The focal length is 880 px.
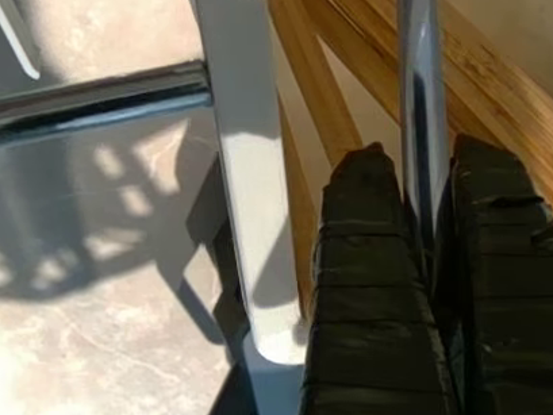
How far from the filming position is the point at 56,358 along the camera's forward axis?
0.95 meters

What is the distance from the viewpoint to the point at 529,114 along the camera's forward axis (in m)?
0.16

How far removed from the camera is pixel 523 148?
0.16 m

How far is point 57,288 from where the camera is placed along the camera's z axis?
2.903 feet

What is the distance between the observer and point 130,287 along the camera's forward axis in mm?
909

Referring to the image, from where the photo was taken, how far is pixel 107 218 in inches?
33.21

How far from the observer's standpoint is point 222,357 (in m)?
1.01

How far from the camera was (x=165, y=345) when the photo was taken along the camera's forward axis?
3.194ft
